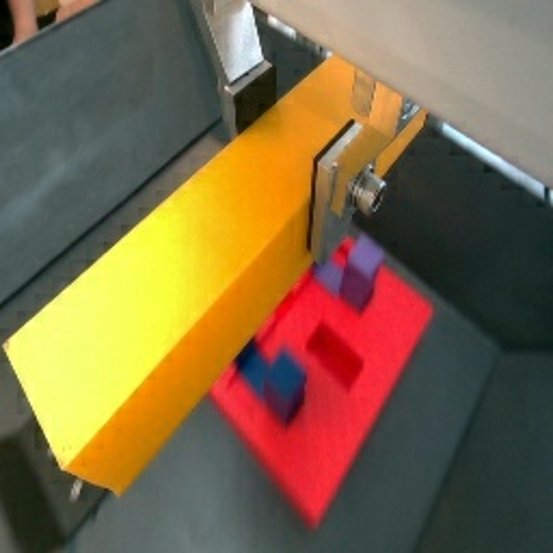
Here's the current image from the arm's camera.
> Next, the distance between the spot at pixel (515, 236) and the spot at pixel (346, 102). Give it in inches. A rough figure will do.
The distance of the spot at pixel (515, 236) from the spot at pixel (346, 102) is about 13 in.
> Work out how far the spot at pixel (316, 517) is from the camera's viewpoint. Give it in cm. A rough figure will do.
The distance from the camera to the spot at pixel (316, 517) is 31 cm.
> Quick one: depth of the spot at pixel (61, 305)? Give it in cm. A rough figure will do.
Measured from the camera, the spot at pixel (61, 305) is 11 cm away.
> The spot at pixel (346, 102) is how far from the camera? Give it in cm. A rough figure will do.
From the lens, the spot at pixel (346, 102) is about 15 cm away.
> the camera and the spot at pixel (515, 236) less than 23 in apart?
yes
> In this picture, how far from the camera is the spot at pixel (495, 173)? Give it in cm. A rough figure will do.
The estimated depth of the spot at pixel (495, 173) from the camera is 35 cm.
